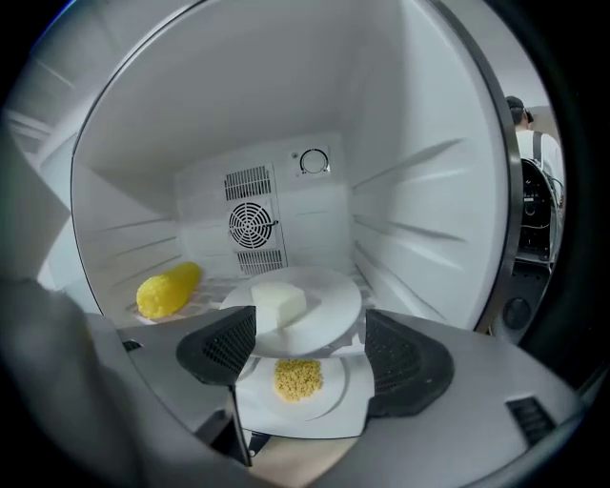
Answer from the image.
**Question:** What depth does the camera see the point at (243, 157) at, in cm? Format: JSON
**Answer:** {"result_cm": 21.6}

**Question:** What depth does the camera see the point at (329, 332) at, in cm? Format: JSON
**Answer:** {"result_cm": 10.2}

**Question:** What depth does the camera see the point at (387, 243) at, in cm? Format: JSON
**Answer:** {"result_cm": 11.3}

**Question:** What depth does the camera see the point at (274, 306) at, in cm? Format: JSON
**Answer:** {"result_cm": 11.9}

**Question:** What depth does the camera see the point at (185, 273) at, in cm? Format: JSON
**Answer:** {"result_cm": 18.2}

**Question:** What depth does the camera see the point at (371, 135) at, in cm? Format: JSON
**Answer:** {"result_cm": 10.6}

